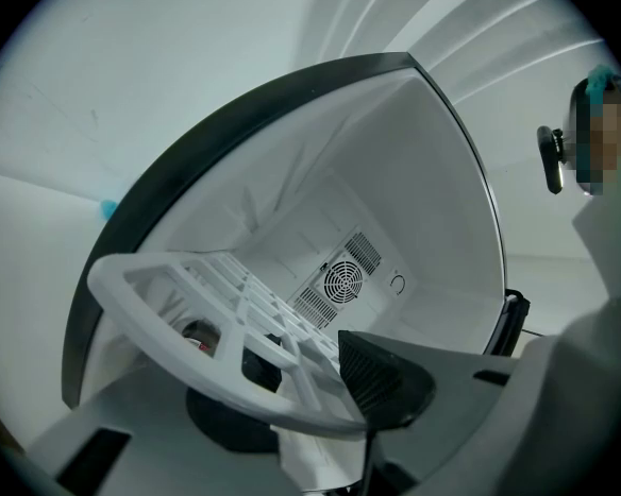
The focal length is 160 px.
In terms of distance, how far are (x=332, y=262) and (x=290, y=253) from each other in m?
0.075

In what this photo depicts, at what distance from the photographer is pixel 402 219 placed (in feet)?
0.801

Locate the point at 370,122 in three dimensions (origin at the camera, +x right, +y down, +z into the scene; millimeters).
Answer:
(69, -145, 151)

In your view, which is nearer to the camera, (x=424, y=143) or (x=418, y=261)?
(x=424, y=143)

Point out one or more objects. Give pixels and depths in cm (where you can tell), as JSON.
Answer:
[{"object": "round vent", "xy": [343, 281], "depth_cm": 28.7}, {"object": "shelf", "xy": [169, 352]}]

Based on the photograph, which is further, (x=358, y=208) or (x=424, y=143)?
(x=358, y=208)

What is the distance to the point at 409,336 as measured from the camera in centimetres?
26.9

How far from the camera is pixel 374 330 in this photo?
1.060 ft

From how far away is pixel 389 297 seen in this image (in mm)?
327

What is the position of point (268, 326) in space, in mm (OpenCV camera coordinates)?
(-25, 47, 88)

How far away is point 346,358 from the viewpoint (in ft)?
0.276

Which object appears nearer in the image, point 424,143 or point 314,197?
point 424,143

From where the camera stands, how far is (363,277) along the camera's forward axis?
30.0 cm

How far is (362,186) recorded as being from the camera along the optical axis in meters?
0.254

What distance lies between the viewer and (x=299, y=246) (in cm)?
26.3

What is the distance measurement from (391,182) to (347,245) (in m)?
0.130

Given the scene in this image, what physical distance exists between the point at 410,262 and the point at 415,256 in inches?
1.14

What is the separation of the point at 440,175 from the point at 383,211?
0.125m
